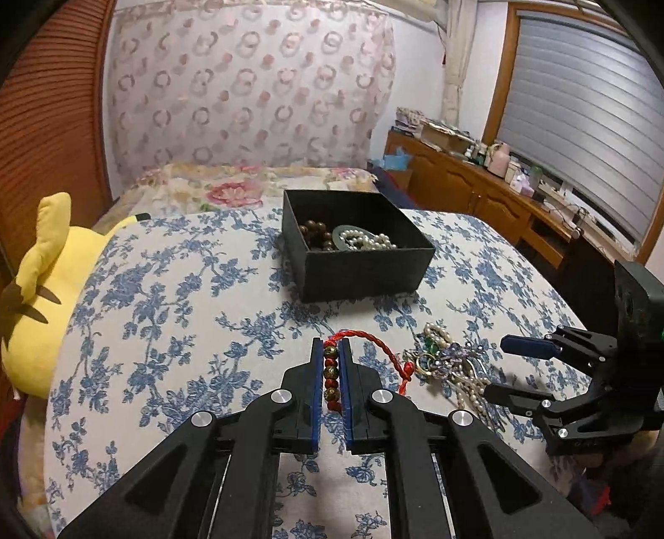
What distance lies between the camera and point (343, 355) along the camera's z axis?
0.106 meters

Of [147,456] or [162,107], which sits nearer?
[147,456]

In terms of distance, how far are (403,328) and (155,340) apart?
0.217 meters

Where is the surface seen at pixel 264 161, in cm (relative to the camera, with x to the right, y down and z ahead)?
(-55.1, -89.3, 195.0)

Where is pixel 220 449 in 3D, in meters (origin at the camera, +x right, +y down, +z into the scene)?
(-0.034, 0.054, 0.058)

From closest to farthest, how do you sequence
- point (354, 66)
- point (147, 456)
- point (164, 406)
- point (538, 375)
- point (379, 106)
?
1. point (147, 456)
2. point (164, 406)
3. point (538, 375)
4. point (354, 66)
5. point (379, 106)

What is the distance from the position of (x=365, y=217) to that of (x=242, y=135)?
1875mm

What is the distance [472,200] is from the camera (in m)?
1.400

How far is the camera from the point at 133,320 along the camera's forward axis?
0.580ft

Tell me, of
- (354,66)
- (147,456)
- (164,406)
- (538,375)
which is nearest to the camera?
(147,456)

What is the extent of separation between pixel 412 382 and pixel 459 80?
2.413 meters

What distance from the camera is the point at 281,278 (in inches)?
9.91

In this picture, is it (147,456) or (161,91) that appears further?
(161,91)

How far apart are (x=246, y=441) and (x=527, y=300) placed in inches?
15.31

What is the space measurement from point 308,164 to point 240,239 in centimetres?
199.9

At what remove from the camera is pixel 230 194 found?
3.389 ft

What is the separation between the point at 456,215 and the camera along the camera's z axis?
478mm

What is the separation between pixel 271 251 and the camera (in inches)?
11.15

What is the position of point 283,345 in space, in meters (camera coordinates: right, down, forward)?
(-0.038, 0.059, 0.192)

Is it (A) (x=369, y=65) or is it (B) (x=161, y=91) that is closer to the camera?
(B) (x=161, y=91)

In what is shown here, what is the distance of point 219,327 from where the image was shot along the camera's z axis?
194mm

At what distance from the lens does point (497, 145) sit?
1.350 meters
